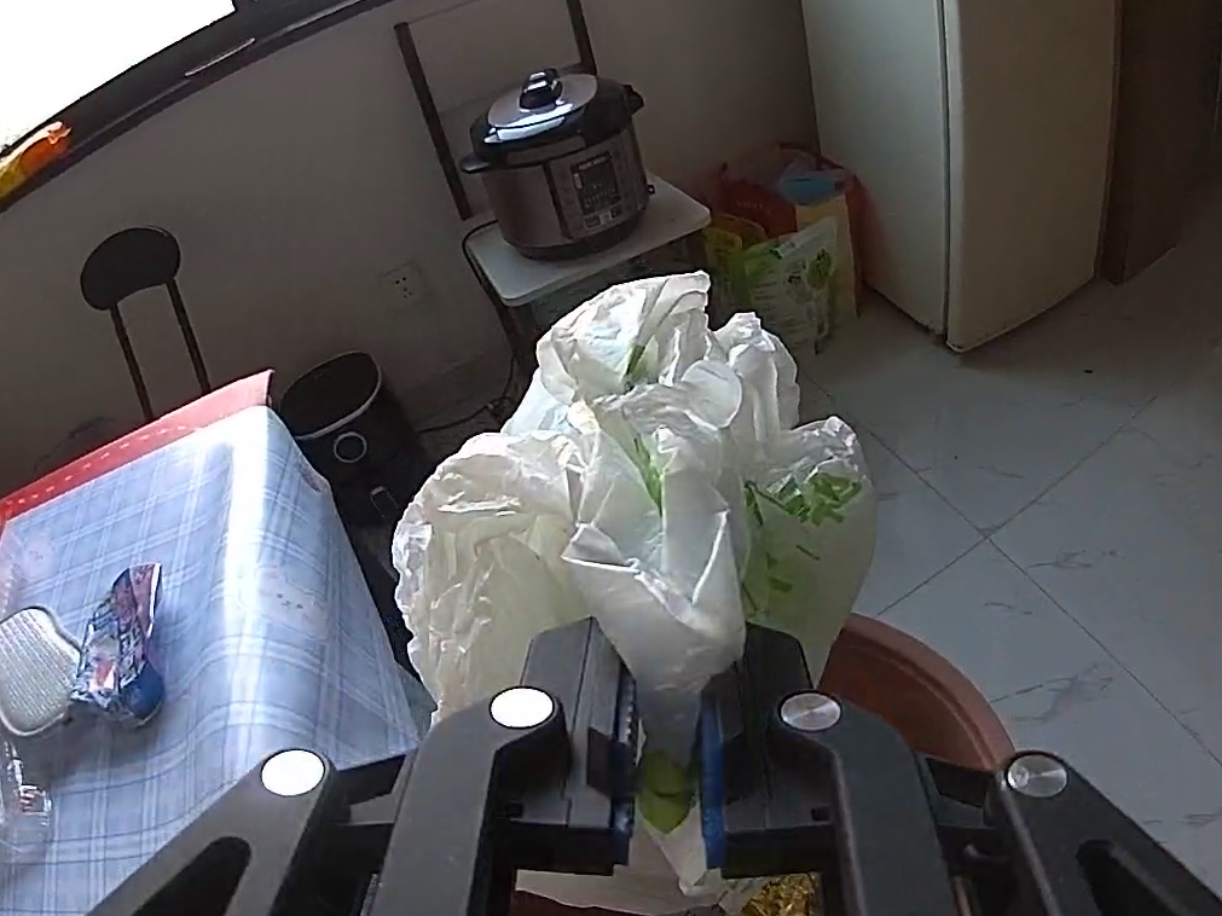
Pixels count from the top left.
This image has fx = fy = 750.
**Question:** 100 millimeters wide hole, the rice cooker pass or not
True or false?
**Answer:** false

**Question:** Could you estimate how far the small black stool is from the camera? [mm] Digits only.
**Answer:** 1026

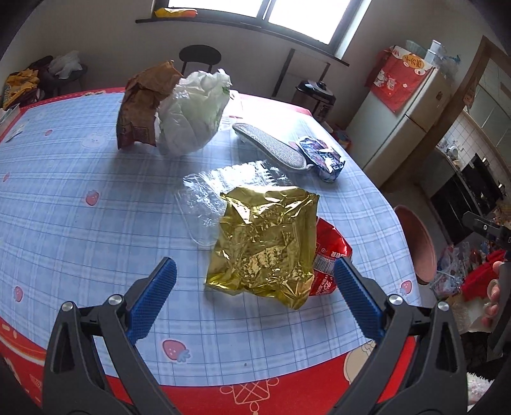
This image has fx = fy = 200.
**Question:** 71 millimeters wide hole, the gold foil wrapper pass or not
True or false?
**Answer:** false

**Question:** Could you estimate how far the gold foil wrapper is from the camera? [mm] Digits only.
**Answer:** 199

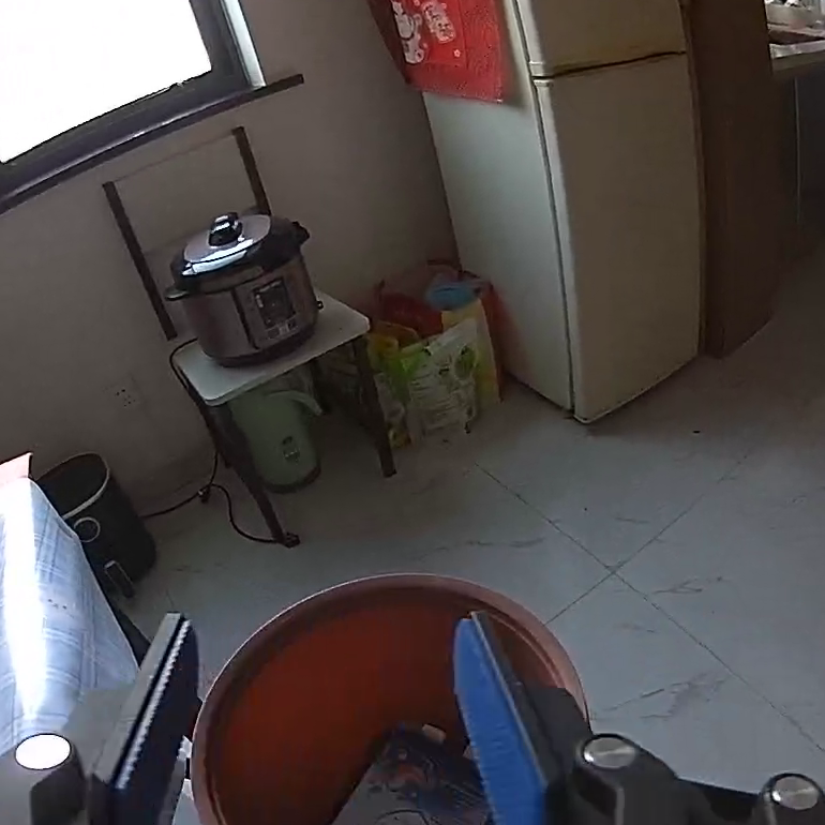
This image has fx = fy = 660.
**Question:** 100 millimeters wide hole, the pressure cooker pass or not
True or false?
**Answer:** false

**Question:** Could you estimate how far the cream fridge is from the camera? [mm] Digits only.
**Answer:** 1172

